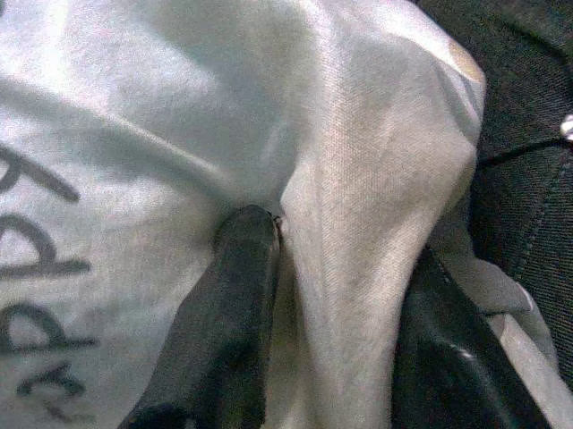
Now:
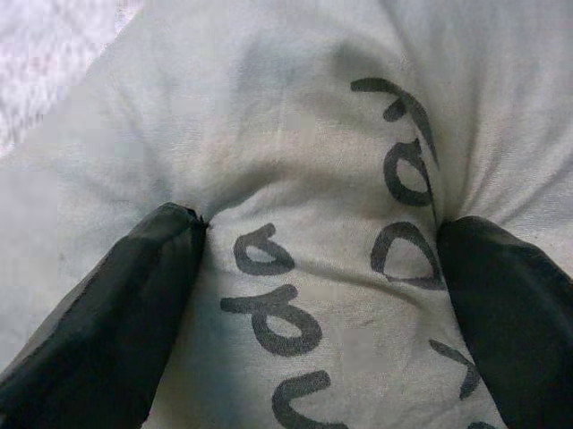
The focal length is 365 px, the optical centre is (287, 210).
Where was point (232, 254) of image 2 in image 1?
out of view
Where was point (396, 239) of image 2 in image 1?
out of view
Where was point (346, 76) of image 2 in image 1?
out of view
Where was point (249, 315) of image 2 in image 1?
out of view
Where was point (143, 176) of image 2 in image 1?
out of view
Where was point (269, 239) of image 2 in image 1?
out of view
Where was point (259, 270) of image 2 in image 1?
out of view
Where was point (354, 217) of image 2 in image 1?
out of view
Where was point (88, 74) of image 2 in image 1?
out of view
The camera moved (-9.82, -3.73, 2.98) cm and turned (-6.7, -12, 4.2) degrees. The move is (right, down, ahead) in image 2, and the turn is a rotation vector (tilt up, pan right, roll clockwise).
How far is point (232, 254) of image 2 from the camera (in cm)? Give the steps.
In image 1: out of view, so can't triangulate
Depth by eye ≈ 9.0 cm
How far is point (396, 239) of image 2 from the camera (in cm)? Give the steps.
In image 1: out of view, so can't triangulate
Depth by eye ≈ 8.8 cm
